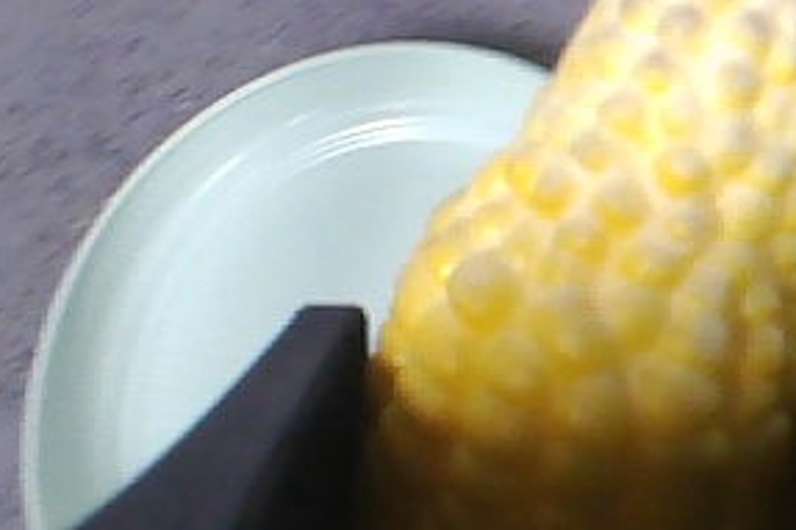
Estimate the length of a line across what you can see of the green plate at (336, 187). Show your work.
Physical span: about 16.2 cm
Edges: (30, 391), (525, 63)
Apparent span = sqrt((525 - 30)^2 + (391 - 63)^2) = 594 px
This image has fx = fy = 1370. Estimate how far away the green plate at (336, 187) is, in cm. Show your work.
Depth = focal length * physical span / apparent span = 1370 * 16.2 / 594 = 37.4 cm
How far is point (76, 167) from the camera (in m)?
0.44
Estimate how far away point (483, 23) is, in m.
0.42
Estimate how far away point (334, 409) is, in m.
0.10
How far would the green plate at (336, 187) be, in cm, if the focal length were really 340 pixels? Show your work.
Depth = focal length * physical span / apparent span = 340 * 16.2 / 594 = 9.3 cm
